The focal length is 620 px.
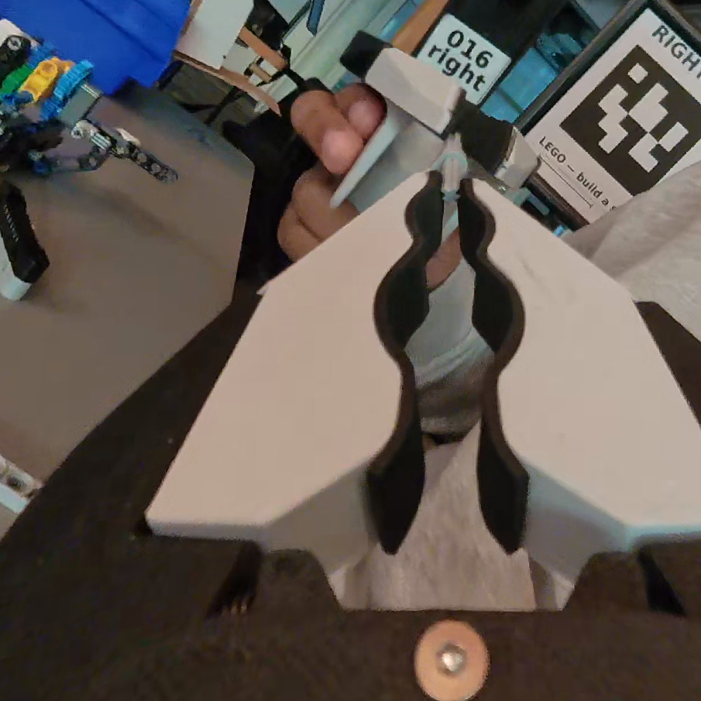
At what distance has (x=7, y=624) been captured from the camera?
6.8cm

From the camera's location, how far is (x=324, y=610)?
6.3 centimetres

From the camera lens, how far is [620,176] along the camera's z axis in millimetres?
766

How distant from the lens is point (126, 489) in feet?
0.251

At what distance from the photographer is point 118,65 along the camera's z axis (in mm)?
499

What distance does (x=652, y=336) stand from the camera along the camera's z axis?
0.083 meters

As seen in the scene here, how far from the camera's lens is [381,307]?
9.4 centimetres

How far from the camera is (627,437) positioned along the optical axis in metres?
0.072
